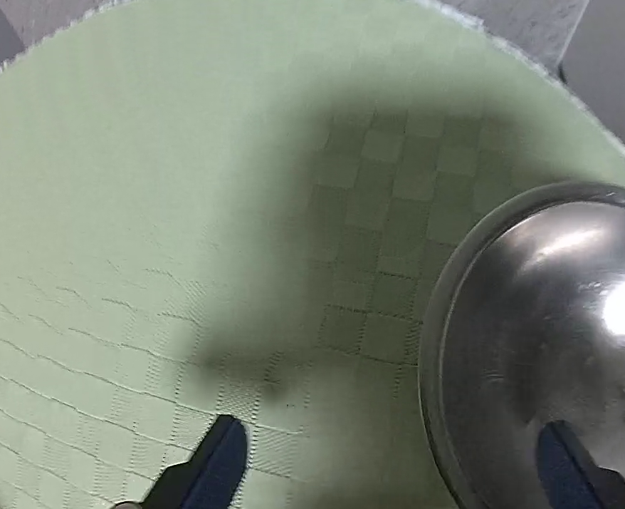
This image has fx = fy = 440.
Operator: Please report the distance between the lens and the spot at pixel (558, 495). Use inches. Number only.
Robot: 3.2
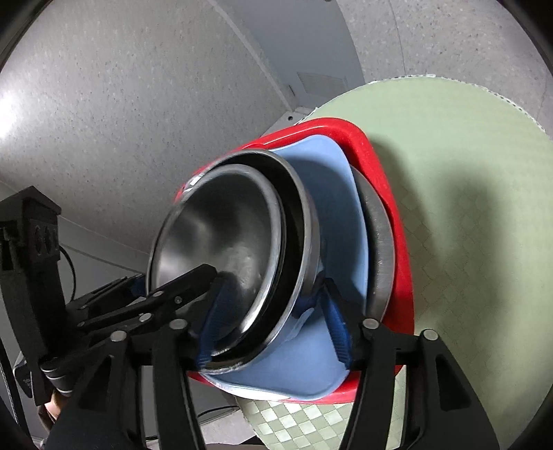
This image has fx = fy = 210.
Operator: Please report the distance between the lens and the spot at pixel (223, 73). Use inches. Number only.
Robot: 49.0
